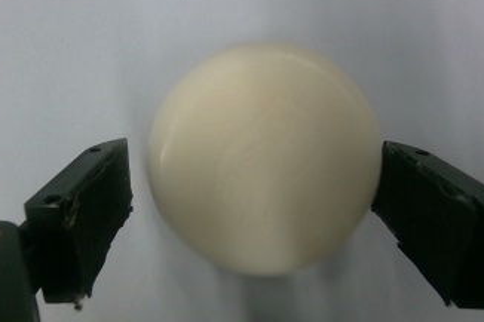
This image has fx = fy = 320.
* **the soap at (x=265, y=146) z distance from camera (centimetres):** 8.2
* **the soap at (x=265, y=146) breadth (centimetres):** 6.1
